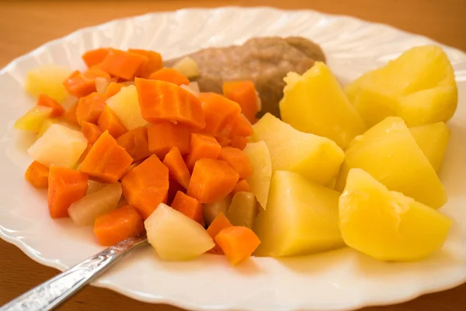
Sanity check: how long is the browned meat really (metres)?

0.096m

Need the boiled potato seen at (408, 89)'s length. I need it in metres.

0.055m

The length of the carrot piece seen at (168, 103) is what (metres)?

0.035m

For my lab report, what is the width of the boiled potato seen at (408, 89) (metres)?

0.036m

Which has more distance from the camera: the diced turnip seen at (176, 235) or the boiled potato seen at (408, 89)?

the boiled potato

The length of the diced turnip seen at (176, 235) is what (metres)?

0.028m

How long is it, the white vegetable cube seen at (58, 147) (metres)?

0.028m

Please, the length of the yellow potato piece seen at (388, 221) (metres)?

0.044m

